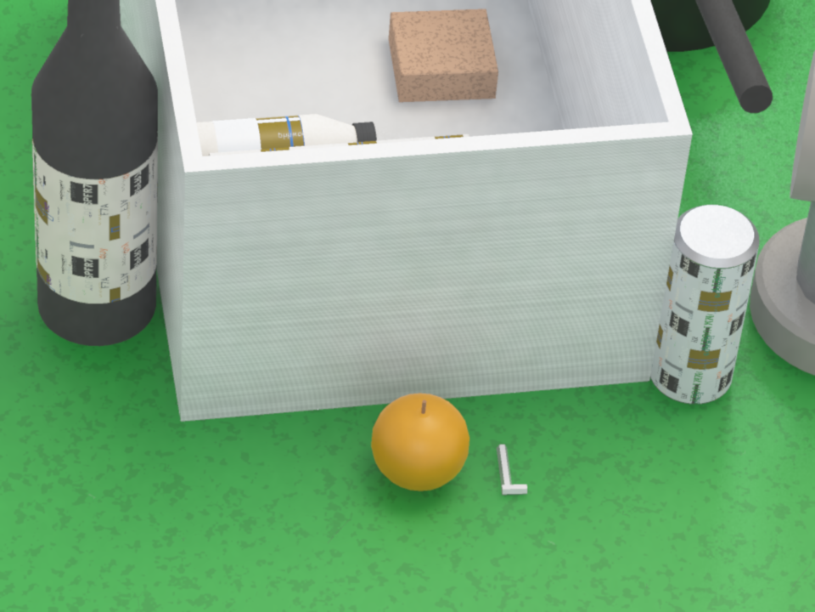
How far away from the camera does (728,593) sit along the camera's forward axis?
200.6cm

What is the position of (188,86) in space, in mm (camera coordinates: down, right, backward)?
(-129, -129, -1958)

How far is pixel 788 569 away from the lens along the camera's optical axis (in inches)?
79.61

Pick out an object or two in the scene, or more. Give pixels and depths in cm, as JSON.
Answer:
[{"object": "box", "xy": [442, 55], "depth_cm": 226.8}, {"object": "can", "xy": [705, 303], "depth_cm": 203.4}]

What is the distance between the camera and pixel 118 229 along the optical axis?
203.7 centimetres

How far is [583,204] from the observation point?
1.986 m

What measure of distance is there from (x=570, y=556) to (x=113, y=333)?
327mm

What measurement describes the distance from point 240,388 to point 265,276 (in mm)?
100

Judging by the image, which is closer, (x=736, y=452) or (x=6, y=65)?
(x=736, y=452)

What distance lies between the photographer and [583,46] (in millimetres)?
2178

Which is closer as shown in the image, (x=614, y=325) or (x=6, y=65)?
(x=614, y=325)

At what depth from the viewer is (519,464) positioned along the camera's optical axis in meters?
2.065

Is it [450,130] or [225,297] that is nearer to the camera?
[225,297]

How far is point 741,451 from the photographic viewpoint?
6.835 feet

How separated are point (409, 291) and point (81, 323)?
0.727 ft

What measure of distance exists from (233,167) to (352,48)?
40.7 centimetres

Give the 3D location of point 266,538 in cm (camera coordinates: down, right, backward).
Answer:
(14.1, -8.5, -201.3)

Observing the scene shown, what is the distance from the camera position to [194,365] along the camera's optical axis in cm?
203.5
